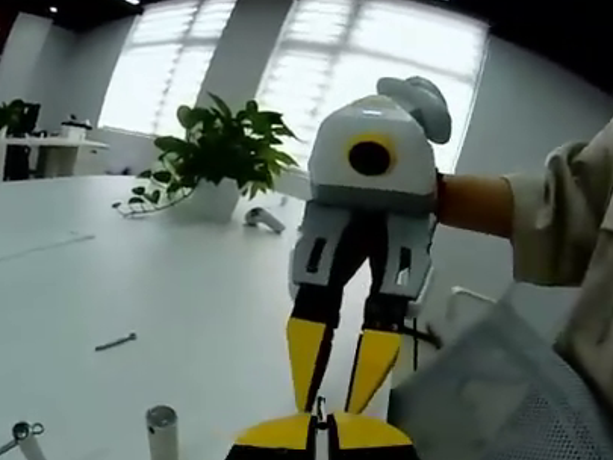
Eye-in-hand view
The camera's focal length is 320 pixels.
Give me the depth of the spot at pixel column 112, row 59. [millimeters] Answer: 3273 mm from the camera.
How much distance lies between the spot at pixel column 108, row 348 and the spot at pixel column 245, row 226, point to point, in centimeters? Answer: approx 68.1 cm
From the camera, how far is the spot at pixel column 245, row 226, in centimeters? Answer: About 93.2 cm from the camera.
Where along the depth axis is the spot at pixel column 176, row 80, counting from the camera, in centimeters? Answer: 297.0 cm or so.
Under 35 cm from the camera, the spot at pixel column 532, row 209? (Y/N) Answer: Y
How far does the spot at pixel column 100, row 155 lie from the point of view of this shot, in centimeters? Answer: 270.0 cm, roughly.
